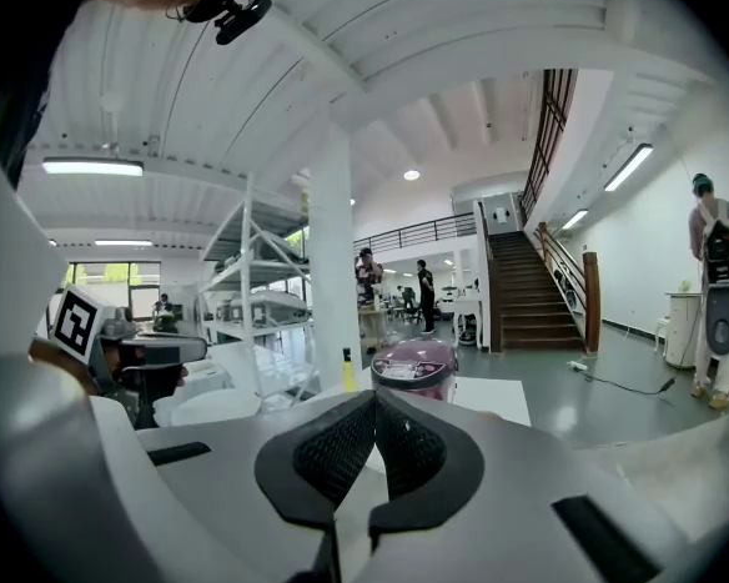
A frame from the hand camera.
The scene depth at the rice cooker seen at [413, 362] is 0.5 m.
In this photo, of the point at [458, 135] and the point at [442, 151], the one closer to the camera is the point at [458, 135].
Looking at the point at [411, 254] and the point at [321, 131], the camera sits closer to the point at [321, 131].
The range from the camera to the point at [451, 184] is 6.1 m.
From the viewpoint of this photo, the point at [431, 224] is 6.7 m away.
The range from the camera to the point at [346, 190] is 1.4 m.
